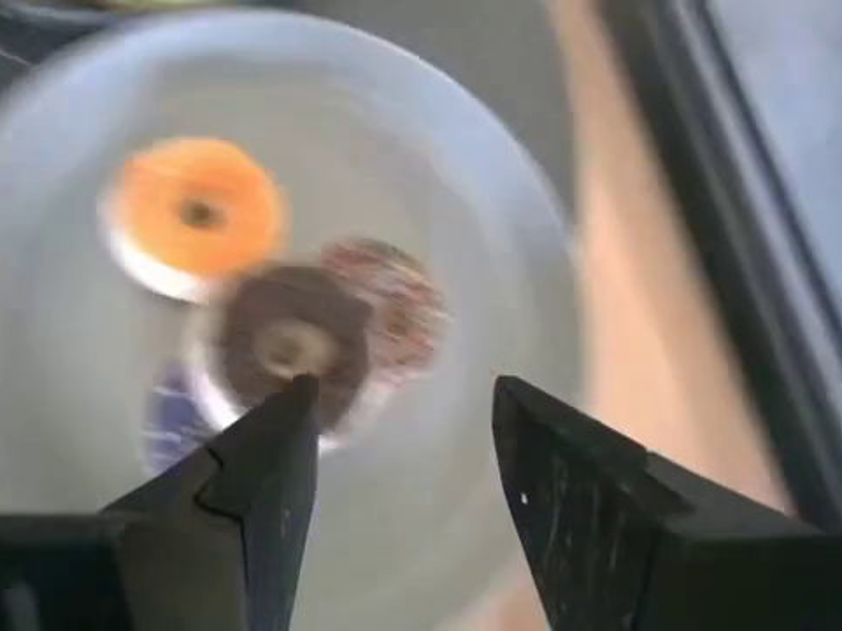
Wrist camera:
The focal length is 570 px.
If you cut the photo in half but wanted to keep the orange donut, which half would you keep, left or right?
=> Left.
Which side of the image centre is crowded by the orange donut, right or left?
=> Left.
